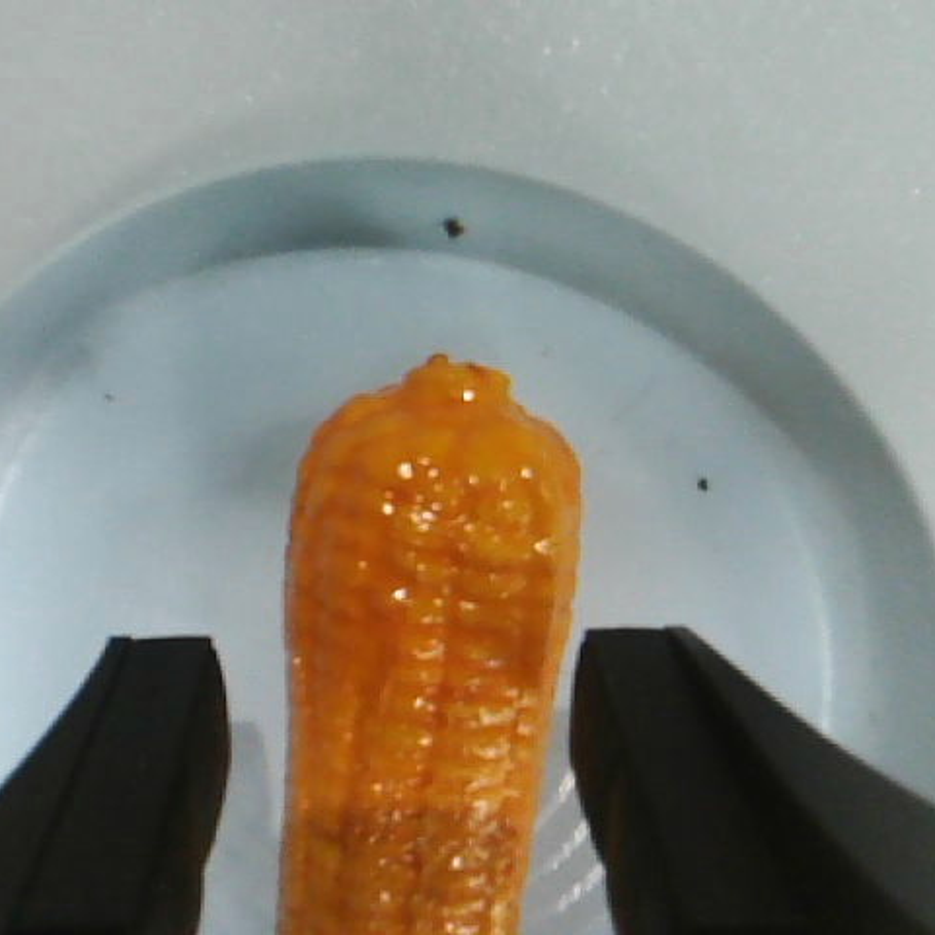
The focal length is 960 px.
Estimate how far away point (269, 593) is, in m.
0.170
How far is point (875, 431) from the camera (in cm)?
14.9
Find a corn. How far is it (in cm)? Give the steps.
Location: (435, 521)
Opposite edges: (287, 643), (562, 649)
Apparent size = √((562 − 287)² + (649 − 643)²) = 275 px
Real size ≈ 3.7 cm
Distance = focal length × real size / apparent size = 960 × 3.7 / 275 = 12.9 cm
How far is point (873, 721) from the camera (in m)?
0.161
